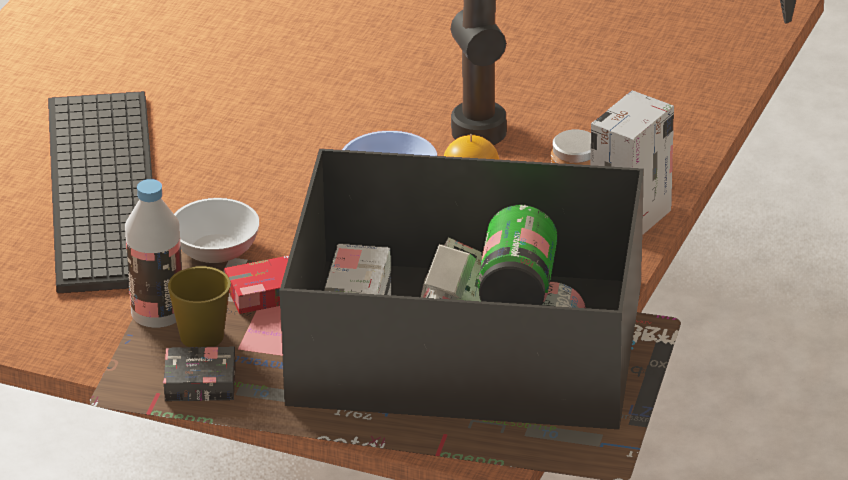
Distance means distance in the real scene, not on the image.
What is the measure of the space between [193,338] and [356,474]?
1.037 meters

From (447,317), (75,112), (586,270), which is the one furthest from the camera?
(75,112)

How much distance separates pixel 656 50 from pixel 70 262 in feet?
2.990

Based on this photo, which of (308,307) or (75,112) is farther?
(75,112)

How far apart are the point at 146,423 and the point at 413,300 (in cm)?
137.8

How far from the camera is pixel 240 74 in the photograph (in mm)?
5126

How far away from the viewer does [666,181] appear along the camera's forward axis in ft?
15.776

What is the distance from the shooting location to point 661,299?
5.951 metres

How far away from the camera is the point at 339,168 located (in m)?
4.676

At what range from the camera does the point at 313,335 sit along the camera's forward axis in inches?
175.46

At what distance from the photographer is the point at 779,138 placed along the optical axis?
248.80 inches

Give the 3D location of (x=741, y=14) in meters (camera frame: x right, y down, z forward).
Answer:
(0.437, -0.311, 5.235)

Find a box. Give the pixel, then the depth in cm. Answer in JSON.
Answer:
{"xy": [256, 284], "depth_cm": 467.9}

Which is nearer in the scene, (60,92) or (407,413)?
(407,413)

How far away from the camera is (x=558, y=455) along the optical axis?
4438mm

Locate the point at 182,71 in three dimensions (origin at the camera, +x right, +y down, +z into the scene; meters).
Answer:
(-0.326, -0.228, 5.135)

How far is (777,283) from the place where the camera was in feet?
19.625

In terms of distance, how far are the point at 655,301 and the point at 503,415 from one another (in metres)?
1.488
